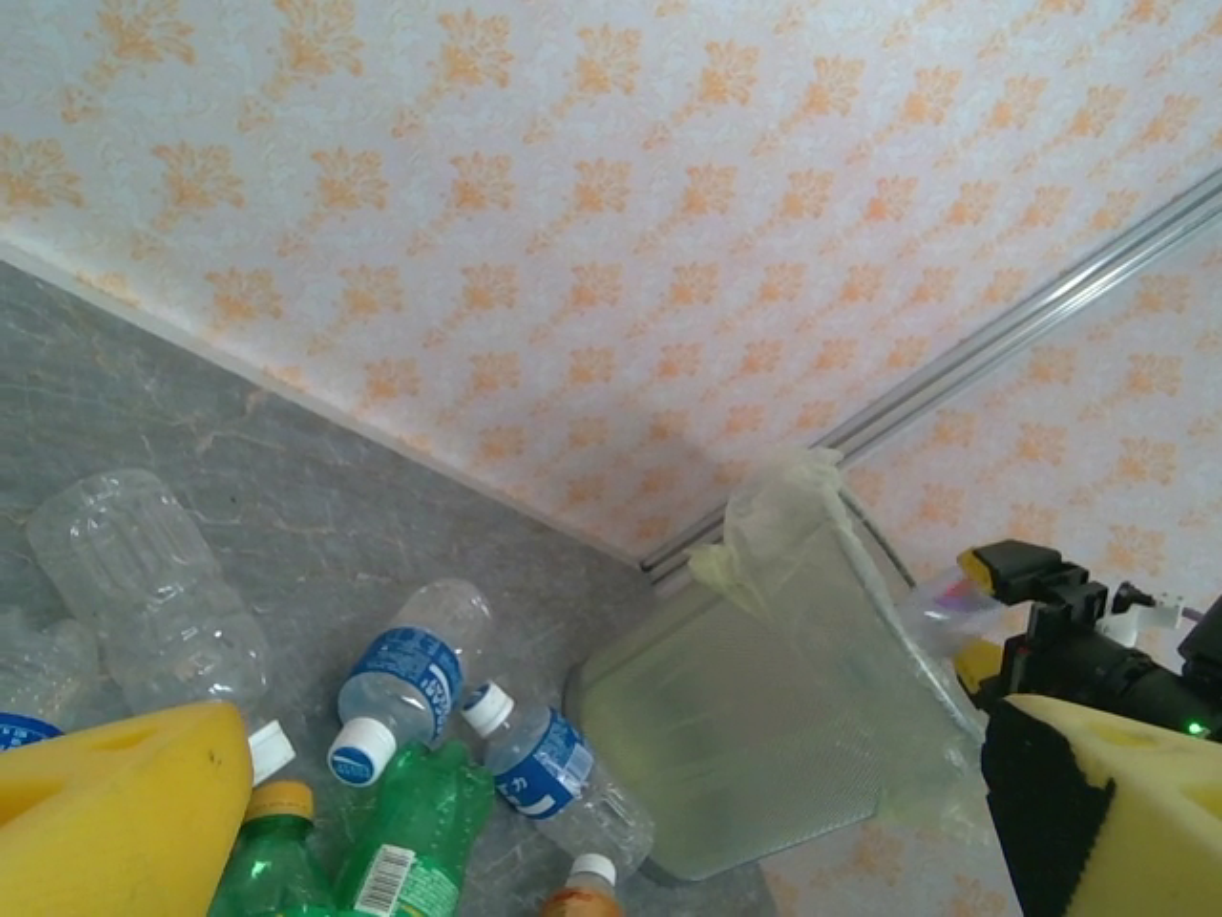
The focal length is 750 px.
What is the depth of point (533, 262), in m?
0.623
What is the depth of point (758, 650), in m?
0.537
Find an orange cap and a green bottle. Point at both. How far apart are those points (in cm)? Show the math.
Orange cap: pixel (281, 797), depth: about 34.3 cm
Green bottle: pixel (405, 868), depth: about 35.5 cm
Difference in the image plane: about 6.7 cm
Depth difference = 35.5 - 34.3 = 1.2 cm
Distance = sqrt(difference in the image plane^2 + depth difference^2) = sqrt(6.7^2 + 1.2^2) = 6.8 cm
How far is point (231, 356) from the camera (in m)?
0.580
